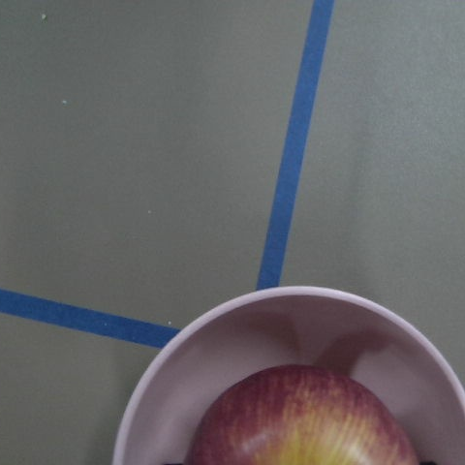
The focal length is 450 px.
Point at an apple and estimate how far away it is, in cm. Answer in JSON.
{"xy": [289, 414], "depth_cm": 14.1}
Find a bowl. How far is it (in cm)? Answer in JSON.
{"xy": [321, 326], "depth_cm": 17.6}
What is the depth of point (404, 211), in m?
0.211
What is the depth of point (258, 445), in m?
0.137
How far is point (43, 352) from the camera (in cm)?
19.7
